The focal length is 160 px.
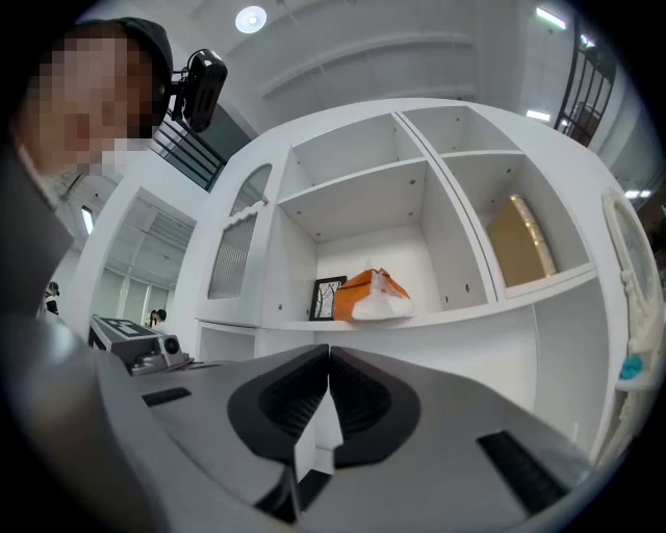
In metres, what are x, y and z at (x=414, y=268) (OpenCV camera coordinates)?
(0.240, 0.005, 0.432)

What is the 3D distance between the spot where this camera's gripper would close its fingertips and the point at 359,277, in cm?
14.8

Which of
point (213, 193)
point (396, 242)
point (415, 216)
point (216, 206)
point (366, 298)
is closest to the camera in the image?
point (366, 298)

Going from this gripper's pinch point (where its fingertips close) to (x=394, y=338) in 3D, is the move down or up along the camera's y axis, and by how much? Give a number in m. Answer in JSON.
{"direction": "down", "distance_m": 0.143}

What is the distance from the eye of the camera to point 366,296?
0.616ft

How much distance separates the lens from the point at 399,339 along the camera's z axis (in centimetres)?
38.1

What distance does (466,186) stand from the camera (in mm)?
313

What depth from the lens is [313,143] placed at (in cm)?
49.2

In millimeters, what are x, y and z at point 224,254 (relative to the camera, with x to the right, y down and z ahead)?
(-321, -35, 410)

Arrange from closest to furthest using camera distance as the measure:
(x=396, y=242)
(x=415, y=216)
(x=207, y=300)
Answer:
(x=207, y=300) → (x=415, y=216) → (x=396, y=242)

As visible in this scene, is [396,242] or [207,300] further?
[396,242]

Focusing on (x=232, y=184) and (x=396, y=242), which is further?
(x=232, y=184)

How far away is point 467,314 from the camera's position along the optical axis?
0.550ft

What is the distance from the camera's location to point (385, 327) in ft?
0.680

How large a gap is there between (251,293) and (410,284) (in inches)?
16.07

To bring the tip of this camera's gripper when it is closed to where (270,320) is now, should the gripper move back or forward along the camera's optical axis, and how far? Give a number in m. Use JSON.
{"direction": "forward", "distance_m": 0.199}

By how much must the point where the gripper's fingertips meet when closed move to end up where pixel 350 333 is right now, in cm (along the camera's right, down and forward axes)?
(5.7, 14.3, 32.9)

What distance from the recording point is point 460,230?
0.215 metres

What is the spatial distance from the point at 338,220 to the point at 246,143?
12.663 feet

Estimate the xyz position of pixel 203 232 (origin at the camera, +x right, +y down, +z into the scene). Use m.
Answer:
(-1.181, -0.307, 1.177)

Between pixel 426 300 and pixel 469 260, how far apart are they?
0.220 meters

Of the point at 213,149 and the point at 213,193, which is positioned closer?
the point at 213,193

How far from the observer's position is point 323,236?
546 millimetres

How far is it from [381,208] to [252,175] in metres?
0.509

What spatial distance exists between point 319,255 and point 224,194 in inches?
56.23

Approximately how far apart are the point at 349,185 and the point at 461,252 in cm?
27.5

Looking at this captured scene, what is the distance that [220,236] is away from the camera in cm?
44.8
